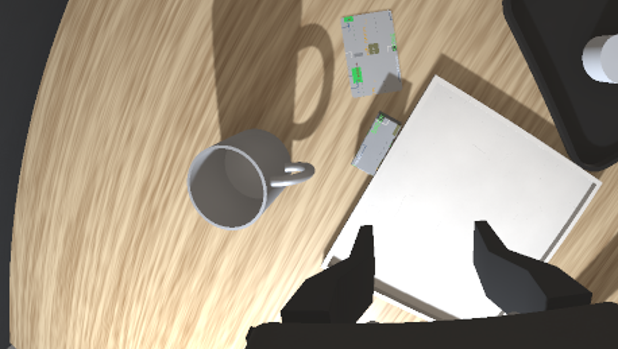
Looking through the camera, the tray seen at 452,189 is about 0.437 m away.
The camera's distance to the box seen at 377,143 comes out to 0.419 m.
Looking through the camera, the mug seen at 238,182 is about 0.487 m away.
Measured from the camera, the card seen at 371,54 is 0.421 m away.
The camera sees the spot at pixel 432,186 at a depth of 0.441 m.
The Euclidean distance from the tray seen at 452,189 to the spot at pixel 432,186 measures 0.023 m.
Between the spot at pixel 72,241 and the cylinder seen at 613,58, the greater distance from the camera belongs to the spot at pixel 72,241.
